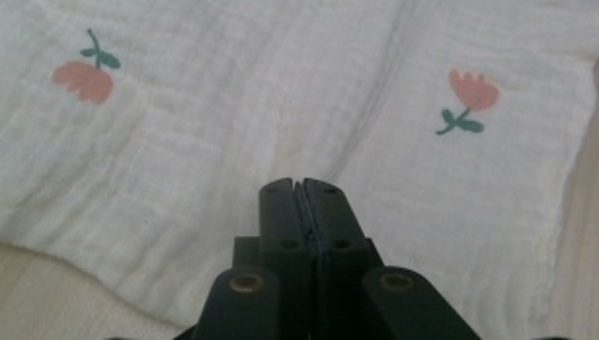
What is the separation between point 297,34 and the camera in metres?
0.150

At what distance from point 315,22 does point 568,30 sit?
0.329ft

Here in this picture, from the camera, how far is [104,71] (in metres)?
0.130

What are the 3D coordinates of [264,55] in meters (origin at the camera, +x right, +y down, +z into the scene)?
(-0.012, -0.038, 0.144)

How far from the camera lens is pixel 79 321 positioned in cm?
9.6

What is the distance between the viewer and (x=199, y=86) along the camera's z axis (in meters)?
0.133

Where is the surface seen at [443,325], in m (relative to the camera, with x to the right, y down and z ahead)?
(0.021, 0.022, 0.062)

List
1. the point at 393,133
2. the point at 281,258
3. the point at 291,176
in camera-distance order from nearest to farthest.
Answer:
1. the point at 281,258
2. the point at 291,176
3. the point at 393,133

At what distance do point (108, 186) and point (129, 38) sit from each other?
54 mm

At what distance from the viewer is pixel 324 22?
15.5cm

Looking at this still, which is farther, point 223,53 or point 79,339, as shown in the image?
point 223,53

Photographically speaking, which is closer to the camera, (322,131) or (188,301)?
(188,301)

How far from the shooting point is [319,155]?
10.8 cm

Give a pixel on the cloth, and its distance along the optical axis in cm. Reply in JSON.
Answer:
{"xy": [186, 129], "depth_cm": 12.4}

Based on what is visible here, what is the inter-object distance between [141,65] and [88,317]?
0.257 feet

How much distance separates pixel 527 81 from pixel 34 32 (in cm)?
17.0

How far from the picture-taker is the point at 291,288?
0.076 meters

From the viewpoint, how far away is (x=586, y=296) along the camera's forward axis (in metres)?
0.125
